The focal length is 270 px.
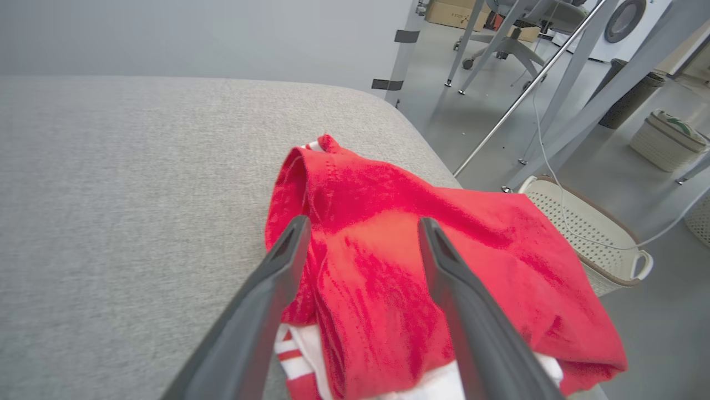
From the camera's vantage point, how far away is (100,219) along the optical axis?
0.153 m

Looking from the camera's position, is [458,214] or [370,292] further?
[458,214]

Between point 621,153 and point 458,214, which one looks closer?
point 458,214

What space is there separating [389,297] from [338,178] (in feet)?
0.224

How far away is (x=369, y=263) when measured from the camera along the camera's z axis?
151mm

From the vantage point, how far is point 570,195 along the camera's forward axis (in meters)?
0.747

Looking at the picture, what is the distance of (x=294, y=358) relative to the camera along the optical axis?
0.123m

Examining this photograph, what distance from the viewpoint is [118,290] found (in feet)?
0.432

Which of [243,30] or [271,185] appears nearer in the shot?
[271,185]

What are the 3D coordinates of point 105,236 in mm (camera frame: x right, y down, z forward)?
(-139, 22, 147)

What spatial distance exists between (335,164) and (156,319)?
0.386 ft

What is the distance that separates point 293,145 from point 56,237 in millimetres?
165

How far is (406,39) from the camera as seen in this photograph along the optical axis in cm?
52.4

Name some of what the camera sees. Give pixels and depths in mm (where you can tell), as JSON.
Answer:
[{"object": "white laundry basket", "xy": [599, 250], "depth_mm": 678}, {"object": "office chair", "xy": [515, 39]}, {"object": "garment", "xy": [500, 250]}]

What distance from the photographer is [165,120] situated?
0.229m

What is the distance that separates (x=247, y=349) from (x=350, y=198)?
10.8cm

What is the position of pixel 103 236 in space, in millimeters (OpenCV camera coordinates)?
(-139, 22, 147)

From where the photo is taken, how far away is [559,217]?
0.744 m
